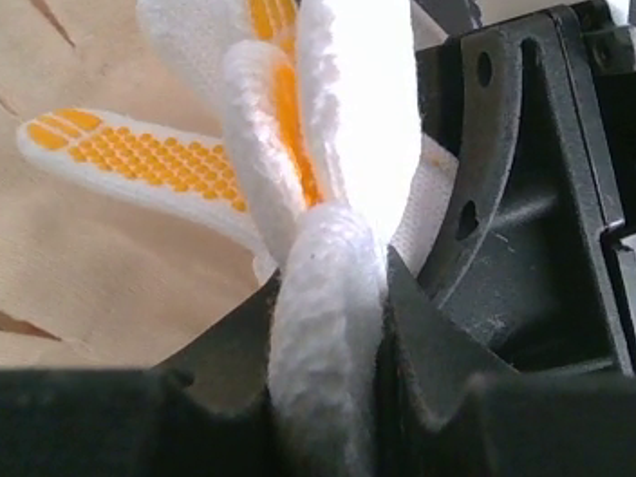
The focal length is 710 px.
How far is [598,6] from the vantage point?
0.473 feet

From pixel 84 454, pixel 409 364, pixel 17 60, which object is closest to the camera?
pixel 84 454

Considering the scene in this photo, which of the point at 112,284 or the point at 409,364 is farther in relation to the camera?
the point at 112,284

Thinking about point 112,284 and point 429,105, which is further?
point 112,284

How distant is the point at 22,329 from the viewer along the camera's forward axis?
8.32 inches

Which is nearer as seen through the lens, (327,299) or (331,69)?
(327,299)

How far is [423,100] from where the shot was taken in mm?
172

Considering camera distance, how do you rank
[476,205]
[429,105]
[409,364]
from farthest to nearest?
1. [429,105]
2. [476,205]
3. [409,364]

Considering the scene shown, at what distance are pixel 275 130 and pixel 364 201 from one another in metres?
0.020

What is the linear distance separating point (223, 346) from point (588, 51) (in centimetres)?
9.9

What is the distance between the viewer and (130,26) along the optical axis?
0.768 ft

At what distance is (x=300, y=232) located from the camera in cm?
10.9

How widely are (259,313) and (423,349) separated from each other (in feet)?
0.086

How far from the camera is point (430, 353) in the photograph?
0.088 metres

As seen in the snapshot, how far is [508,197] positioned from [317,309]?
0.073 meters

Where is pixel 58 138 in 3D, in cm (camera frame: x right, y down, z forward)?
(-5.5, -2.1, 15.0)

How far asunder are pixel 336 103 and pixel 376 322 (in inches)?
1.49

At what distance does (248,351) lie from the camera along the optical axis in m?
0.090

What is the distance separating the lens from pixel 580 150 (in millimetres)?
144

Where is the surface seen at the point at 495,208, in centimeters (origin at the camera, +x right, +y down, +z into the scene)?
(3.7, -0.6, 14.6)

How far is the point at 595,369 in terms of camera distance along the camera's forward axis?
15.5 cm

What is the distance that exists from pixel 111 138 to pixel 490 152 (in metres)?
0.080

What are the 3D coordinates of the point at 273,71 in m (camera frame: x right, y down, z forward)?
(-0.008, -0.031, 0.131)
